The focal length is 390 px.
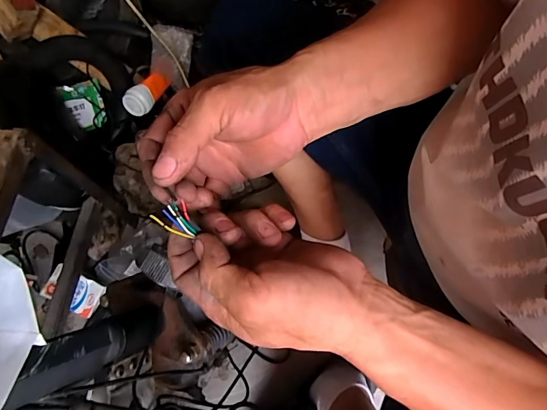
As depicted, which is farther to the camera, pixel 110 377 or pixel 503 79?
pixel 110 377

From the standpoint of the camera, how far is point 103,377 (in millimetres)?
376

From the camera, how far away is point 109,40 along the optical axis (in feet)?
2.909

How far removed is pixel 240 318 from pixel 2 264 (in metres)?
0.125

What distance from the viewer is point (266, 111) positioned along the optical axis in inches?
10.63

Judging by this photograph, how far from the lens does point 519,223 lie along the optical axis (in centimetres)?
27.5

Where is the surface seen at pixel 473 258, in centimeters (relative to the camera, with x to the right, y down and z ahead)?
(15.5, 4.2, 30.8)

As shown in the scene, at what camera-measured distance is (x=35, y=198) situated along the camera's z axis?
2.144 feet

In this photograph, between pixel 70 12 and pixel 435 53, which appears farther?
pixel 70 12

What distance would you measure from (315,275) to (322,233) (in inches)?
15.52

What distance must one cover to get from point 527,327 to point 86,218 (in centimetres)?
59.8

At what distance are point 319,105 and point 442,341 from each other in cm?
18.5

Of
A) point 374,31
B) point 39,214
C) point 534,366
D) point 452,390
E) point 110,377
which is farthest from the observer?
point 39,214

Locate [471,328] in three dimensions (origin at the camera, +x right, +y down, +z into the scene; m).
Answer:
(0.134, 0.084, 0.269)

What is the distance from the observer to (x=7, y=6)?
733 mm

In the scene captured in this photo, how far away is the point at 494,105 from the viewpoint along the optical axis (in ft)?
0.923

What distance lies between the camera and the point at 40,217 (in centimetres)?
70.9

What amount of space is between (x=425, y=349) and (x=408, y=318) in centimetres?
2.0

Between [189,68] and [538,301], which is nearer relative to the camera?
[538,301]

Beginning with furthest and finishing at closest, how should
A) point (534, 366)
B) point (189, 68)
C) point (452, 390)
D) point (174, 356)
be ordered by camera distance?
point (189, 68)
point (174, 356)
point (534, 366)
point (452, 390)

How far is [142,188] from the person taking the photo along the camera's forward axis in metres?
0.795

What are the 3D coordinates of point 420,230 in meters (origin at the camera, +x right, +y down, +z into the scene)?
(0.145, 0.025, 0.393)

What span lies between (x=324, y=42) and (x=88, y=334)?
1.052ft
